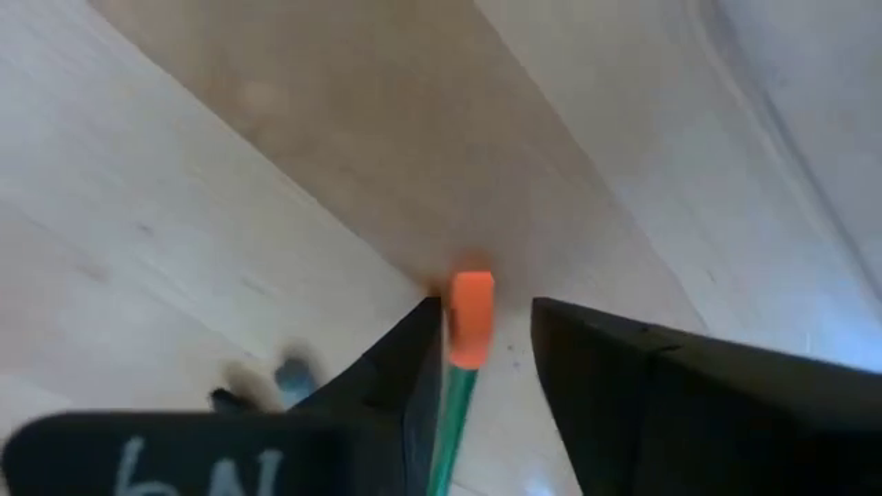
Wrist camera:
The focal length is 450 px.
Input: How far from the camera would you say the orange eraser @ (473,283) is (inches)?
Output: Along the camera's viewing axis, the orange eraser @ (473,283) is 4.2in out.
